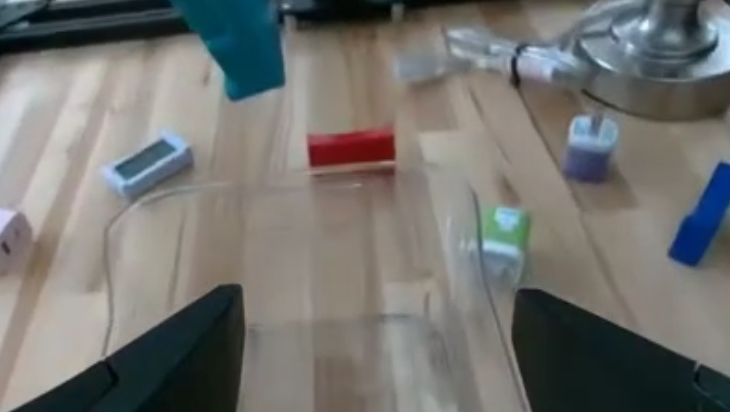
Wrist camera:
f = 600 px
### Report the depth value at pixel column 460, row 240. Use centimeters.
Depth: 40.6 cm.

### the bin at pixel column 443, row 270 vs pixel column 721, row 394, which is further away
It's the bin at pixel column 443, row 270.

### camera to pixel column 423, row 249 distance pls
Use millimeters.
Roughly 402 mm.

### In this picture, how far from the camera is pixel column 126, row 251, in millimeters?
About 411 mm from the camera.

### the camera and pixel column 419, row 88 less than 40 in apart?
Yes

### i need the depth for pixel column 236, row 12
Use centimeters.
It's about 13.2 cm away.

